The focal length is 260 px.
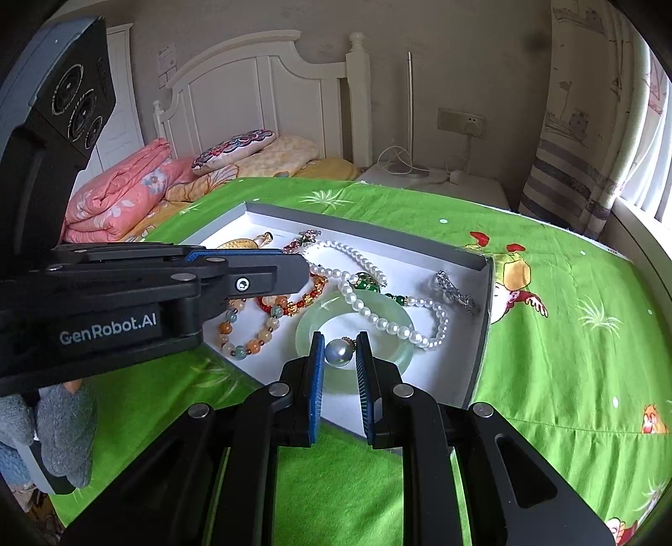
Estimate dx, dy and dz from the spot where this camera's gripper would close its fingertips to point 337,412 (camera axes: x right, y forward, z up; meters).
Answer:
(-0.001, 0.010, -0.043)

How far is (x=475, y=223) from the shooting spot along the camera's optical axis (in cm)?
29.5

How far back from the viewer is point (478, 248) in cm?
25.5

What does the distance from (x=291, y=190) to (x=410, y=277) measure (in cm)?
26.7

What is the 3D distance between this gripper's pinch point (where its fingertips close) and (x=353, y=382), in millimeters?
26

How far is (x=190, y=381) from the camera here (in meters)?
0.156

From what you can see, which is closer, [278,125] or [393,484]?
[393,484]

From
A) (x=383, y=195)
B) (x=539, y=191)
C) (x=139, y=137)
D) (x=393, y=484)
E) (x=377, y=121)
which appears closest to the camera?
(x=393, y=484)

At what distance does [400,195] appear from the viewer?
1.165 feet

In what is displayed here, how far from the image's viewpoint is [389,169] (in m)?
0.881

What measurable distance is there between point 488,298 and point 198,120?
1.664 meters

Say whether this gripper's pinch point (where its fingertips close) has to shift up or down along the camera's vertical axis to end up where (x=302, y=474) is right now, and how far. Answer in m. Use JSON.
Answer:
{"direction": "down", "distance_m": 0.072}

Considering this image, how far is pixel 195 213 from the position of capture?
377mm

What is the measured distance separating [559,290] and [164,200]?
1322 millimetres

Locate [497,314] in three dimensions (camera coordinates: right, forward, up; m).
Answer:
(0.132, 0.185, -0.030)

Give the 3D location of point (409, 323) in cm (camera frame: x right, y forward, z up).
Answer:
(4.6, 16.1, -2.9)

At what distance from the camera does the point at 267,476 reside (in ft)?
0.148

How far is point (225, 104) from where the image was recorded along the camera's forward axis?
103.4cm

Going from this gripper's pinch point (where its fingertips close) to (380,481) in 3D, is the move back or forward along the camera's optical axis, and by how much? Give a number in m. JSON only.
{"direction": "back", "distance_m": 0.023}

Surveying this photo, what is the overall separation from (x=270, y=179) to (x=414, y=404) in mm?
473

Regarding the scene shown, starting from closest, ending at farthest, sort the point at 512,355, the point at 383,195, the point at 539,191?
1. the point at 512,355
2. the point at 383,195
3. the point at 539,191

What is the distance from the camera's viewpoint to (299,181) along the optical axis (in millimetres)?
430

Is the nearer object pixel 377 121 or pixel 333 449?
pixel 333 449

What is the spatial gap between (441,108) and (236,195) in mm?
808

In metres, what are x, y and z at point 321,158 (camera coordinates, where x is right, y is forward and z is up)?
(-0.075, 1.048, 0.522)

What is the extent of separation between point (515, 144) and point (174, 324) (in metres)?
1.072
